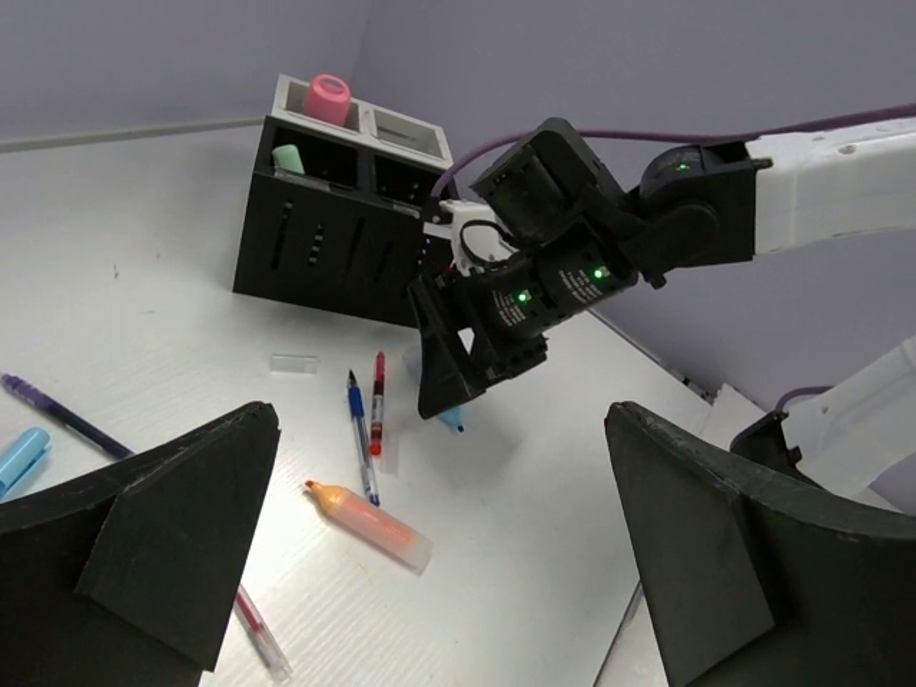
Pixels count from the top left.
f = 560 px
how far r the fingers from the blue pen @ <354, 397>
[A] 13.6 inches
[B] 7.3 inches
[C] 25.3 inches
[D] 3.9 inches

[A] 13.6 inches

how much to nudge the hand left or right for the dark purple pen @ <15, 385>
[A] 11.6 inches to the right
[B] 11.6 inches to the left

[B] 11.6 inches to the left

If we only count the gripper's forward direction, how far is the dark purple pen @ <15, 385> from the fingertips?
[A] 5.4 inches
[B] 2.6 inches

[A] 5.4 inches

